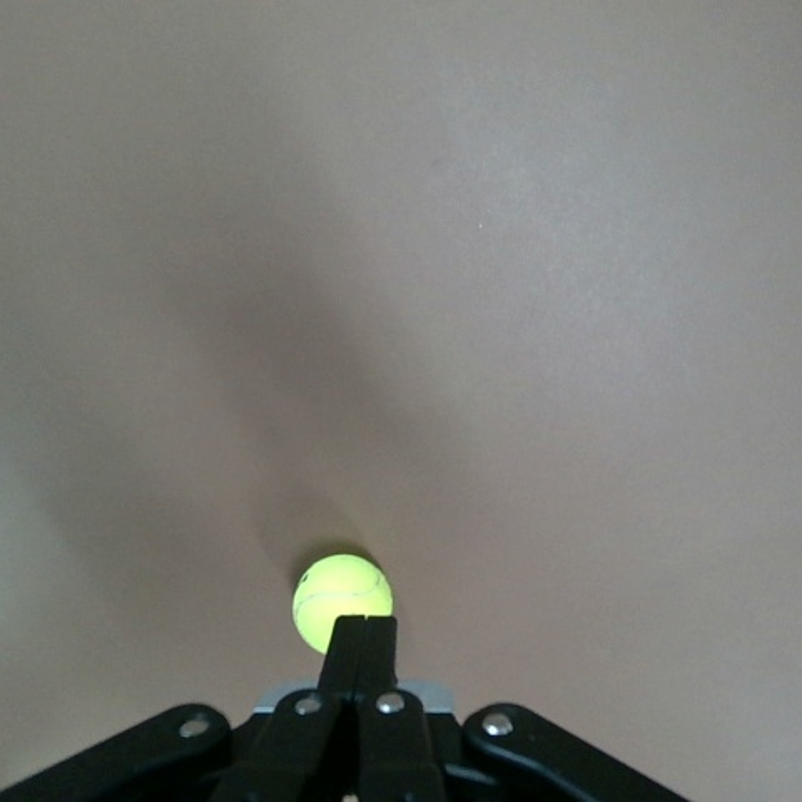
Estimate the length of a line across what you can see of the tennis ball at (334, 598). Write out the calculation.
True size ≈ 6.4 cm
Endpoints: (295, 622), (380, 572)
Apparent size = √((380 - 295)² + (622 - 572)²) = 99 px
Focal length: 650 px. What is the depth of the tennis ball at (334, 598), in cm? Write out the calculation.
Distance = focal length · true size / apparent size = 650 · 6.4 / 99 = 42.0 cm
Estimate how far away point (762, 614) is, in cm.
45.1
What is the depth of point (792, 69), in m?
0.366
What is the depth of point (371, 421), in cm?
43.3
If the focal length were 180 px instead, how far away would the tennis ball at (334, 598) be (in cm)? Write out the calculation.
Distance = focal length · true size / apparent size = 180 · 6.4 / 99 = 11.6 cm
